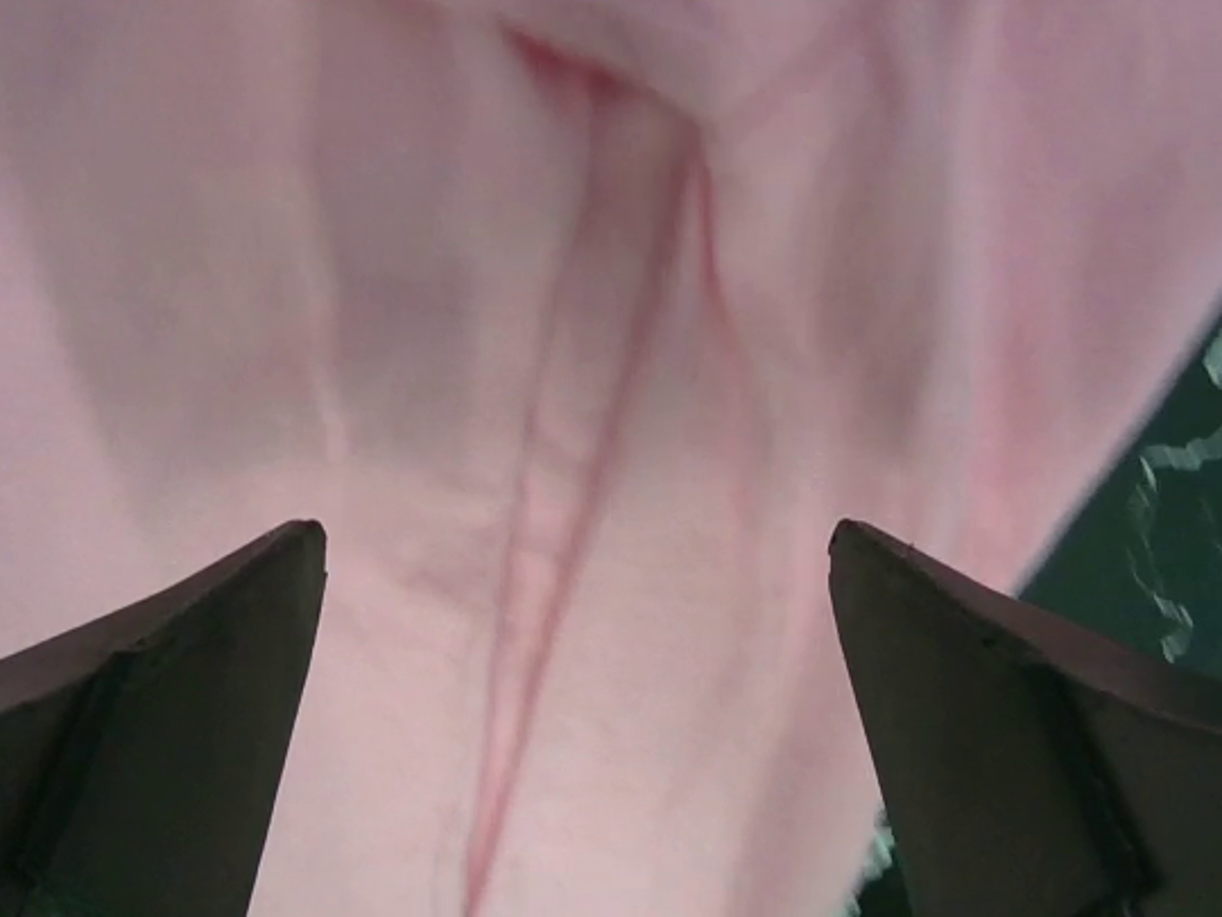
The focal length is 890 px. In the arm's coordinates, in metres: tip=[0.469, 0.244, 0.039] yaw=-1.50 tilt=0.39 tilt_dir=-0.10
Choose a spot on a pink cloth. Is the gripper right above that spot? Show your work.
Pink cloth: pixel (578, 238)
Where the gripper would land: (566, 479)
Offset right in the picture ≈ 0.003 m
Offset up in the picture ≈ 0.046 m
Picture right, in the arm's axes = (cos(yaw), sin(yaw)) = (cos(-1.50), sin(-1.50)) = (0.071, -0.997)
Picture up, in the arm's axes = (-sin(yaw), cos(yaw)) = (0.997, 0.071)
Move = offset right × picture right + offset up × picture up = 0.003 × (0.071, -0.997) + 0.046 × (0.997, 0.071) = (0.046, 0.000) m
Target = tip + move = (0.469, 0.244) + (0.046, 0.000) = (0.515, 0.244) m
Distance to move = √(0.046² + 0.000²) = 0.046 m
Lined up (within 0.02 m)? 0.046 ≥ 0.02, so no
